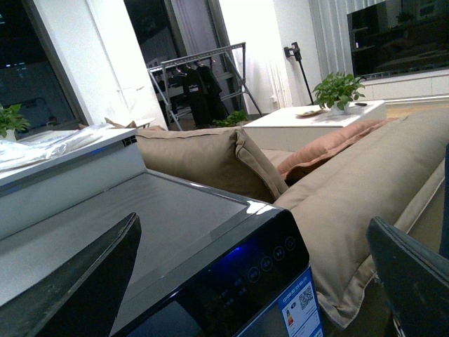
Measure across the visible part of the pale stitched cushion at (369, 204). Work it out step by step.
True span ≈ 27.3 cm
Endpoints: (316, 170), (409, 229)
Span in pixels = √((409 - 316)² + (229 - 170)²) = 110 px
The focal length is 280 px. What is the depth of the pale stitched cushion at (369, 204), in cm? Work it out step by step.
Depth = focal length × true span / span in pixels = 280 × 27.3 / 110 = 69.5 cm
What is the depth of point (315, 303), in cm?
41.7
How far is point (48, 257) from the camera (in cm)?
46.4
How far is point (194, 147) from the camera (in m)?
0.862
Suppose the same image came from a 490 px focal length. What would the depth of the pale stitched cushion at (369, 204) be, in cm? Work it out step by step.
Depth = focal length × true span / span in pixels = 490 × 27.3 / 110 = 121.6 cm
